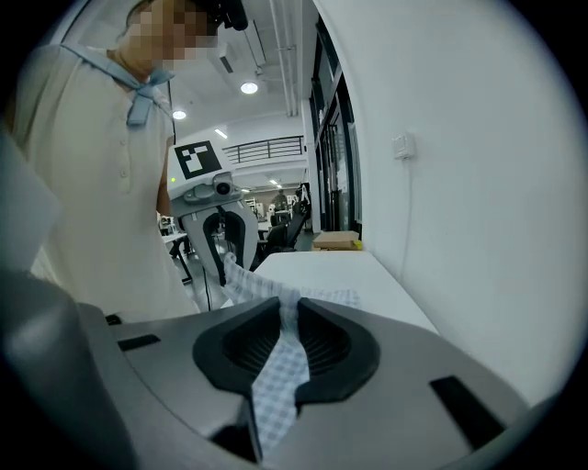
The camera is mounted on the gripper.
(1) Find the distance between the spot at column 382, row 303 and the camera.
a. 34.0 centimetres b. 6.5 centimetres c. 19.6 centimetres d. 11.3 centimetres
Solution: a
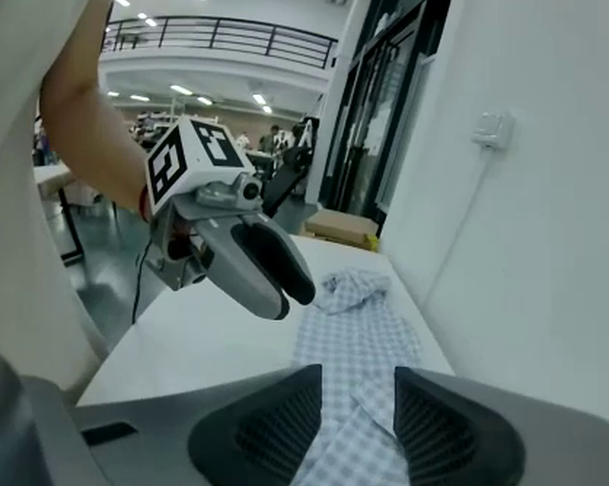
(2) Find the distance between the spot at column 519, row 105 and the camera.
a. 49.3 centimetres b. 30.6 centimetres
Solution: b
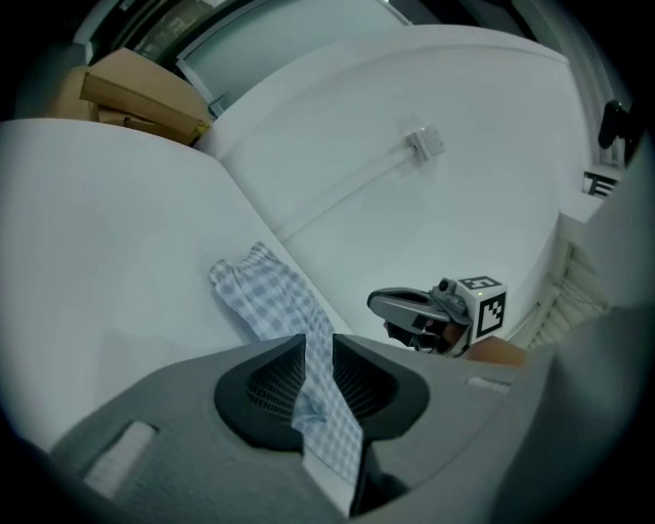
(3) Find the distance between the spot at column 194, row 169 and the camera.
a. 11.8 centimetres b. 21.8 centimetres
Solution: b
